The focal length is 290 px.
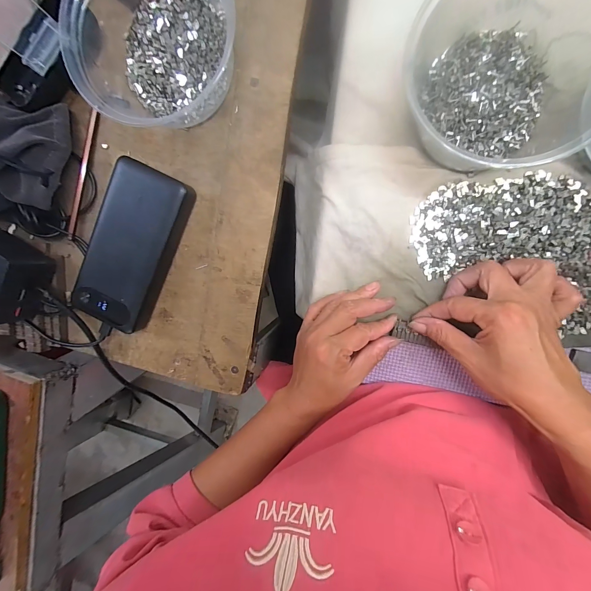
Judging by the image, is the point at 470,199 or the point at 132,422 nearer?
the point at 470,199

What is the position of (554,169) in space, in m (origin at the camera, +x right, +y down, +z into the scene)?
(0.222, -0.108, 0.250)

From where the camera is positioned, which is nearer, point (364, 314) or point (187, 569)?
point (187, 569)

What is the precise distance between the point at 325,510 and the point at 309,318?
0.542 ft

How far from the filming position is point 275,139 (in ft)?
0.859

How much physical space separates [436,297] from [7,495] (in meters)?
0.624

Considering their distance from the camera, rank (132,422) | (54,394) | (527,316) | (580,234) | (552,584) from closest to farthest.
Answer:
1. (552,584)
2. (527,316)
3. (580,234)
4. (54,394)
5. (132,422)

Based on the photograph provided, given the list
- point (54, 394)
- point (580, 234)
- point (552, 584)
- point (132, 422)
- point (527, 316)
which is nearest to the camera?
point (552, 584)

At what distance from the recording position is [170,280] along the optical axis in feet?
0.978

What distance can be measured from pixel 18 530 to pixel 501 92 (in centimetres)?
79.1

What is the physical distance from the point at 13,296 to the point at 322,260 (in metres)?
0.303

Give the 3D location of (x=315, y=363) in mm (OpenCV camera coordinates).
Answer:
(17, 60, 257)

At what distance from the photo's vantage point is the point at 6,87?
0.272m

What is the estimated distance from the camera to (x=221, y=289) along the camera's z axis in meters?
0.291

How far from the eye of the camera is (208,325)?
0.979 ft

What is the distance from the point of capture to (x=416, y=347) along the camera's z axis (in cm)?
29.2

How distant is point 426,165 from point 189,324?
10.85 inches

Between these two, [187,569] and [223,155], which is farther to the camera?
[223,155]

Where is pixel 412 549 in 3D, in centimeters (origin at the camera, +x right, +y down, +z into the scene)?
(5.9, 12.8, 14.8)

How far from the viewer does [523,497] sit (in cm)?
18.5

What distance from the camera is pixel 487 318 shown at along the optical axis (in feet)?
0.723

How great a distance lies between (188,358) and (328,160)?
0.810 ft

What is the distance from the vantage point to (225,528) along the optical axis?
0.540ft
